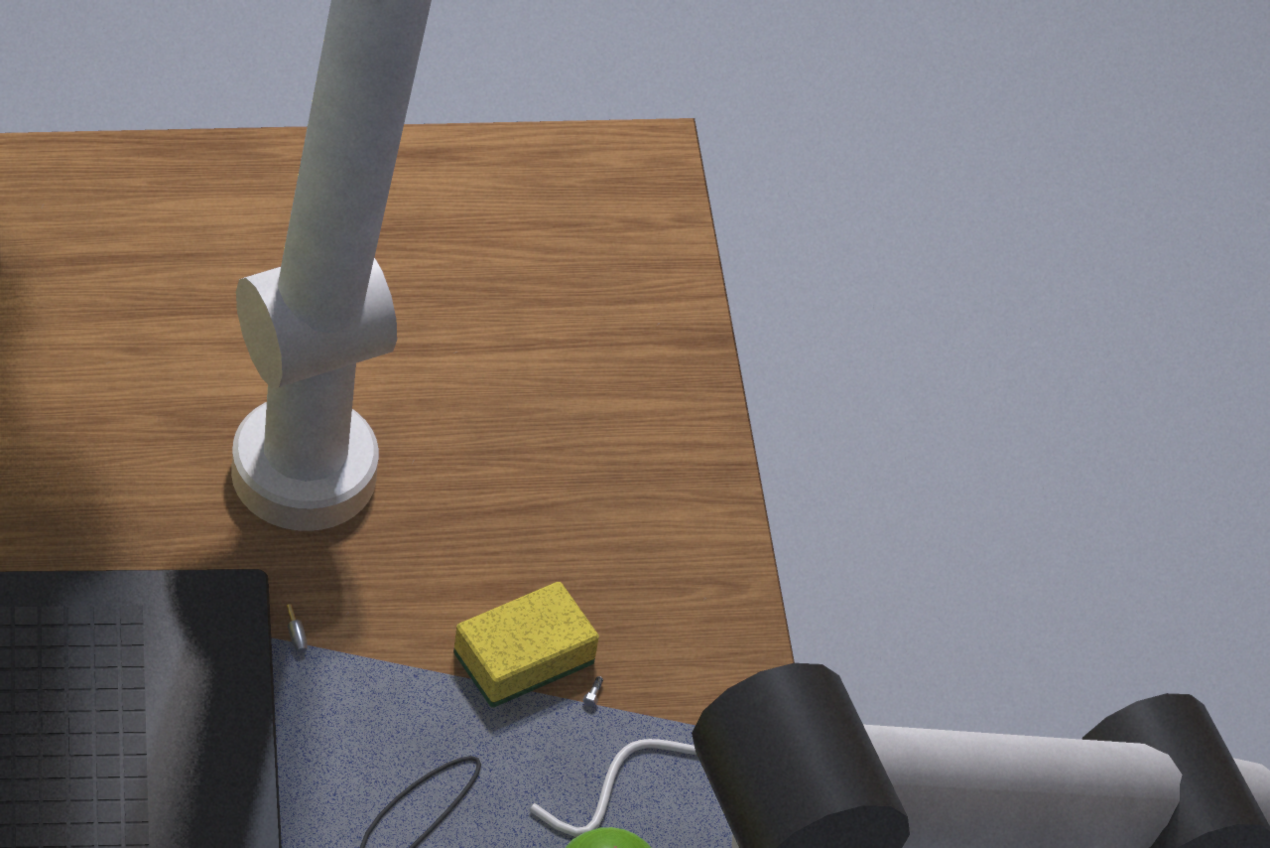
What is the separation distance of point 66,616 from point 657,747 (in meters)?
0.438

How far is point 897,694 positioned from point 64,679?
106.1cm

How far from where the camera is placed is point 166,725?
306.8 cm

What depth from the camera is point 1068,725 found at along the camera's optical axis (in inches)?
154.40

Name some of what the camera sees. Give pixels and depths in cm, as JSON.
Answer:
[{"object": "plug", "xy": [297, 632], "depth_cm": 313.3}]

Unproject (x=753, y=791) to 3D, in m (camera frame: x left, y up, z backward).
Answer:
(-0.069, -0.215, -2.515)

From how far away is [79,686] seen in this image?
3080 millimetres

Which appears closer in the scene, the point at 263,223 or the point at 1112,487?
the point at 263,223

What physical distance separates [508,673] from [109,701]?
286 mm

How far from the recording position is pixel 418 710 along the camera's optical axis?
10.219 ft

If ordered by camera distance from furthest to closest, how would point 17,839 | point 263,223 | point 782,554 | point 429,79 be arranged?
1. point 429,79
2. point 782,554
3. point 263,223
4. point 17,839

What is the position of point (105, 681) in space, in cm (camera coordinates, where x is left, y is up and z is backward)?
(37.9, -18.4, -308.5)

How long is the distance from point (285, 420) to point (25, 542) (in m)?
0.215

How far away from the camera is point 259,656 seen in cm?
311.4

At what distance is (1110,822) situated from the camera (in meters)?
2.699

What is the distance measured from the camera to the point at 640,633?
10.432 ft

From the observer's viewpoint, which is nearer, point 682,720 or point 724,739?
point 724,739

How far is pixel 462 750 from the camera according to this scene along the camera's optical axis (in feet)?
10.161
